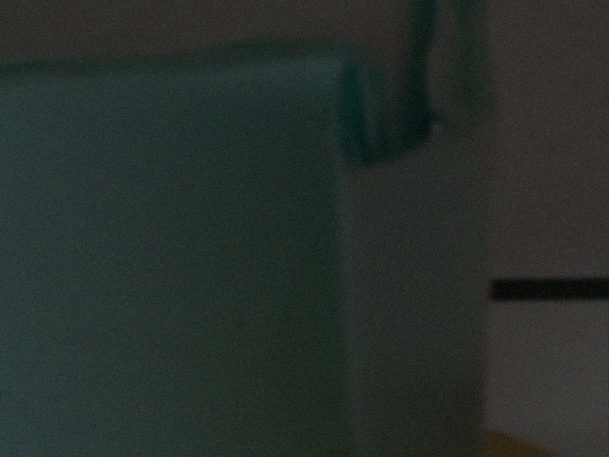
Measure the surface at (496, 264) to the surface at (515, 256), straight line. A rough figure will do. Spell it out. Four millimetres.
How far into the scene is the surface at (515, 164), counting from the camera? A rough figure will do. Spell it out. One hundred sixty-nine millimetres.
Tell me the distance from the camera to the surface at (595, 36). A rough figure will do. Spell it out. One hundred seventy-one millimetres.
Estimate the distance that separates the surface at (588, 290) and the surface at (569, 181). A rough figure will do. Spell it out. Twenty millimetres.
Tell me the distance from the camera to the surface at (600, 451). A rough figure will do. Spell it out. One hundred sixty-seven millimetres.
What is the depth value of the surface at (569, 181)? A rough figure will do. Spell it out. One hundred sixty-nine millimetres.
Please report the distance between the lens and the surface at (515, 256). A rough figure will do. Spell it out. One hundred sixty-eight millimetres.
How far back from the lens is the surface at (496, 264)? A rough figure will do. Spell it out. One hundred sixty-eight millimetres.
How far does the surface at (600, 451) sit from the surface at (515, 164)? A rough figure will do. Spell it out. Fifty-four millimetres.
